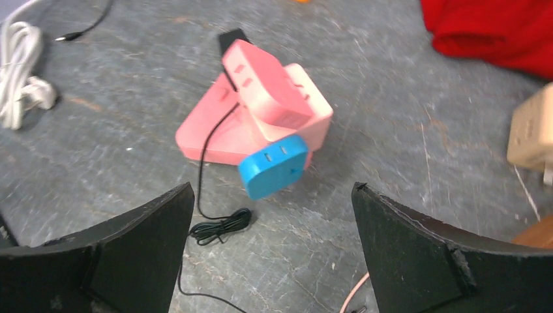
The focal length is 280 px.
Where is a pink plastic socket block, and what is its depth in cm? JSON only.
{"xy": [271, 97], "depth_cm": 16.9}
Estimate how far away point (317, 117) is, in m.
0.217
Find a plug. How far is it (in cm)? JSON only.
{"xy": [531, 135], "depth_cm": 23.5}
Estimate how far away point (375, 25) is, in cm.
34.4
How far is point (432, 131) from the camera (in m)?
0.288
